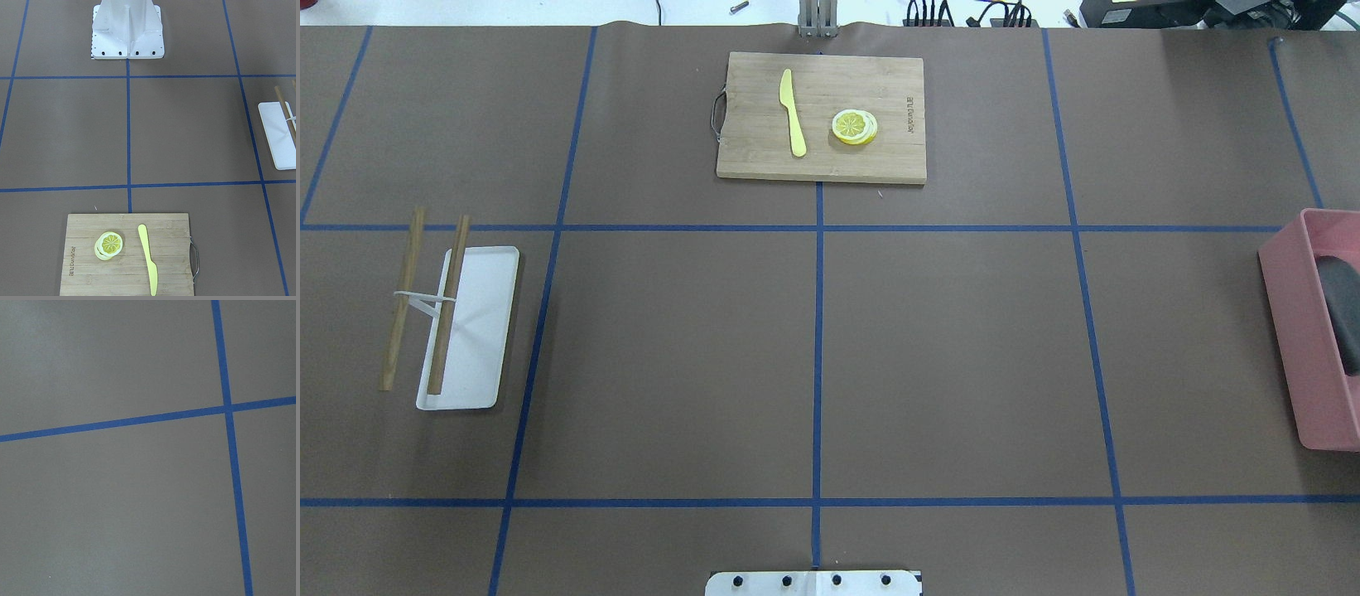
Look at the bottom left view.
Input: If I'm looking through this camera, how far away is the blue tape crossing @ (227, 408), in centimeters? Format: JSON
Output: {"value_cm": 37.6}
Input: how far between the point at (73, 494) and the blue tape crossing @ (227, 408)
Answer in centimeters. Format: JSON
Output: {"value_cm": 24.9}
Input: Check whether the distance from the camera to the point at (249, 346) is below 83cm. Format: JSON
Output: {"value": true}
